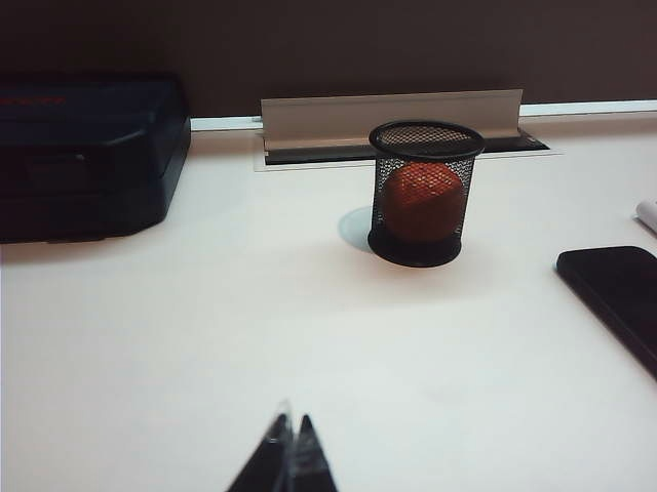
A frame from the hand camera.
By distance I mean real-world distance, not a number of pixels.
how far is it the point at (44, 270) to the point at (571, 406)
Estimated: 39.6 centimetres.

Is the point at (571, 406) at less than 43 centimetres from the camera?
yes

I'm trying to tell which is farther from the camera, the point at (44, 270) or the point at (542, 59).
The point at (542, 59) lies farther out.

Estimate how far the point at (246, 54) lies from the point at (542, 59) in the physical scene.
Looks like 42.1 centimetres.

